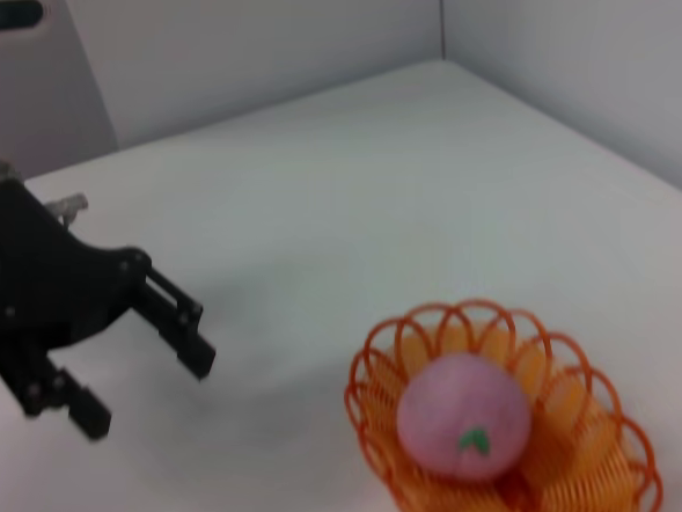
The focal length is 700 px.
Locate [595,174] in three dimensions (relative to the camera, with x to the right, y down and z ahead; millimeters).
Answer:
(211, -68, 580)

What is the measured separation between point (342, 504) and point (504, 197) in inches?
12.02

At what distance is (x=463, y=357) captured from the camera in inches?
13.92

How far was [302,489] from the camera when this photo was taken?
0.373 metres

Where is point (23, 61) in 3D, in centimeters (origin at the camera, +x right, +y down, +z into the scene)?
(-45.9, -28.1, 104.0)

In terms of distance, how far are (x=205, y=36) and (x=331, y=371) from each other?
0.451m

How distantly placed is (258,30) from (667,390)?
558mm

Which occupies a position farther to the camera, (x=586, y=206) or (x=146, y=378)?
(x=586, y=206)

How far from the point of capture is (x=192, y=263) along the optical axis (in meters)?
0.561

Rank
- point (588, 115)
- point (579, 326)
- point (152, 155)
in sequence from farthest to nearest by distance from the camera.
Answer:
1. point (152, 155)
2. point (588, 115)
3. point (579, 326)

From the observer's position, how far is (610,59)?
584mm

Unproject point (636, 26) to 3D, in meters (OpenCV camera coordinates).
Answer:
(0.228, -0.177, 0.544)

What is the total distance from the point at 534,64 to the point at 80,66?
0.700 metres

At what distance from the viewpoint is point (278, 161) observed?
68.5 cm

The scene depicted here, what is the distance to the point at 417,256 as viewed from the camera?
1.723ft

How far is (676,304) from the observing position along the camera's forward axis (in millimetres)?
442

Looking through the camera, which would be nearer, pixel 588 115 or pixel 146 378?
pixel 146 378

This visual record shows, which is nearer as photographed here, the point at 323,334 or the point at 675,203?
the point at 323,334

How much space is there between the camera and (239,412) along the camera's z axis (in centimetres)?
42.4

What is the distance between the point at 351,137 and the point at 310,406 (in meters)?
0.354

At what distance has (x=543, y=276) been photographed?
1.587ft

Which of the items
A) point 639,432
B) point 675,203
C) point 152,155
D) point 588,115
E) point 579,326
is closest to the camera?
point 639,432

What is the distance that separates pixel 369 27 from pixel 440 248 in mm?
376
